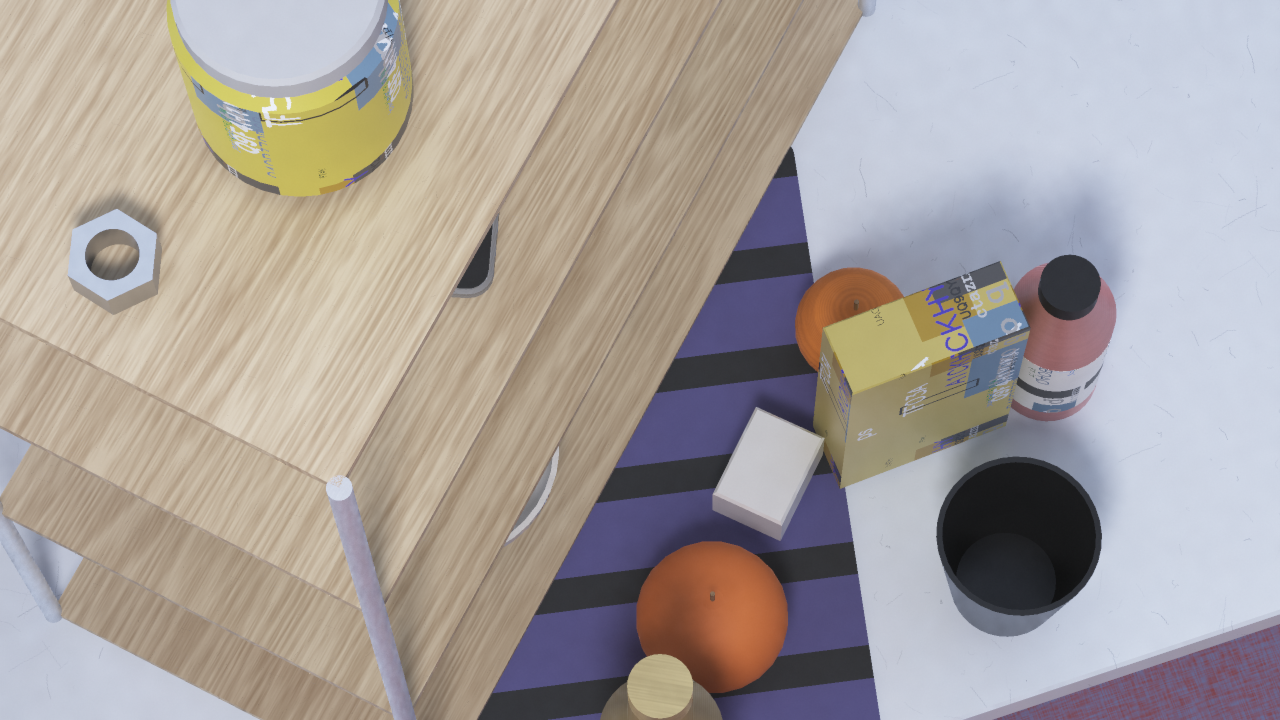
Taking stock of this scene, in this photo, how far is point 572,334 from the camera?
6.262 ft

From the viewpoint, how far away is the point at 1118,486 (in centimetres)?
208.3

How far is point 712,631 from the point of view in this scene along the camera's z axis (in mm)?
1987

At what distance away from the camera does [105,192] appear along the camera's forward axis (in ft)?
5.03

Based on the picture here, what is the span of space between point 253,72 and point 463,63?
0.14 meters

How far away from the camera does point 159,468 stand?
5.556ft

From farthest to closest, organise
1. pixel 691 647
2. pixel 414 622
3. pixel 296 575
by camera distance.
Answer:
1. pixel 691 647
2. pixel 414 622
3. pixel 296 575

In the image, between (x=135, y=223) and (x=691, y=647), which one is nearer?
(x=135, y=223)

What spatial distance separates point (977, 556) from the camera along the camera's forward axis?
2067 millimetres

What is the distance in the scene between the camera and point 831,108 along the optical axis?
2152mm

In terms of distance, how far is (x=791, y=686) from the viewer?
80.67 inches

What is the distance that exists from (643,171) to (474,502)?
185 mm

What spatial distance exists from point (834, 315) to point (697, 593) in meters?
0.17

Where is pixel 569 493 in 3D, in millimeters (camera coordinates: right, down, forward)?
(-37, 70, 2079)

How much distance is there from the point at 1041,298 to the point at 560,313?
0.805 feet

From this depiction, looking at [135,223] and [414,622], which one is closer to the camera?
[135,223]

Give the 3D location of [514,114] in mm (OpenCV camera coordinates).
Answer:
(-48, -95, 1541)
